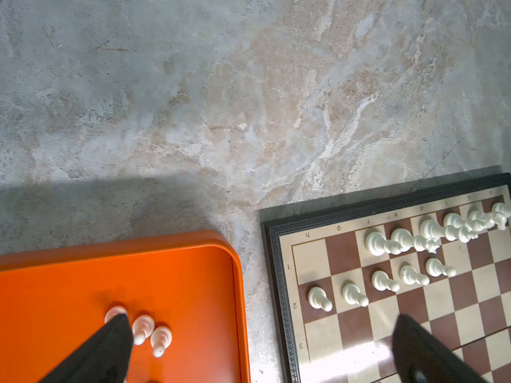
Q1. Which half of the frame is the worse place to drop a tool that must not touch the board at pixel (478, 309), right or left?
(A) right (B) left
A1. A

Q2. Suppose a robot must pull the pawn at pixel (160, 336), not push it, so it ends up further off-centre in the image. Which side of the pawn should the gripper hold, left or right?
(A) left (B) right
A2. A

